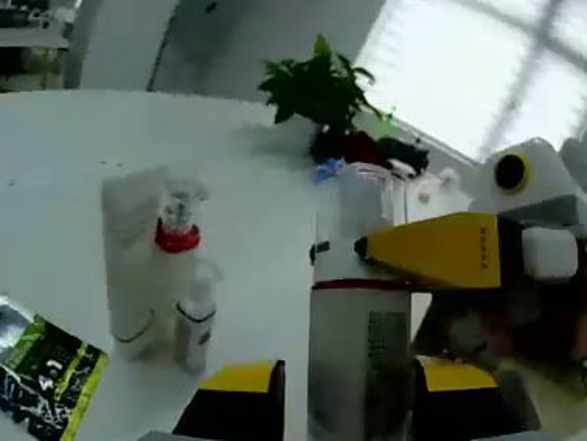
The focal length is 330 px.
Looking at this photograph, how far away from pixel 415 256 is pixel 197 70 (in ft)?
10.727

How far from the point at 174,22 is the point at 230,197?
3.187 m

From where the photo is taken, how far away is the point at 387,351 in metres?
0.094

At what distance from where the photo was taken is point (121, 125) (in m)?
0.749

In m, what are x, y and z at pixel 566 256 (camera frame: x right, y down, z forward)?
(0.110, 0.015, 0.099)

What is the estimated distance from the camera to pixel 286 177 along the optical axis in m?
0.835

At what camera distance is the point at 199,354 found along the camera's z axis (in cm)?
27.6

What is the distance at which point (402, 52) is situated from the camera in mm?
2007

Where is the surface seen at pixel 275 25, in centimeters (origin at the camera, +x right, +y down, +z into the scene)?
(-19.6, -161.8, 240.3)

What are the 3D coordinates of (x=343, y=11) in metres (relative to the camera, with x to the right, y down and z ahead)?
(0.333, -1.590, 2.117)

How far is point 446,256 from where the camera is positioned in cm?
9.1

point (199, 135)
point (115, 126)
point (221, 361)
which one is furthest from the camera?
point (199, 135)

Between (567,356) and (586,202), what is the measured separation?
0.093 metres

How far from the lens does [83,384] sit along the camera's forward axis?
0.734 feet

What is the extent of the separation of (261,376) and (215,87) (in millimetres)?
3106

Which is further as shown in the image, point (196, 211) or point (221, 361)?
point (221, 361)

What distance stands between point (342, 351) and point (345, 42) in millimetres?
2521

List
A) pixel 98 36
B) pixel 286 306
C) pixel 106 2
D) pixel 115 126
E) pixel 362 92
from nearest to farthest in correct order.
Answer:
pixel 286 306
pixel 115 126
pixel 362 92
pixel 106 2
pixel 98 36

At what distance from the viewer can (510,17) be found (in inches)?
60.81

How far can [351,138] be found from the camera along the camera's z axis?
3.335 feet

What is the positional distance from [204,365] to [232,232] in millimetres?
264

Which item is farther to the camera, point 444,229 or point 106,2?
point 106,2

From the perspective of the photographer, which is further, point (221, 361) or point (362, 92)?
point (362, 92)
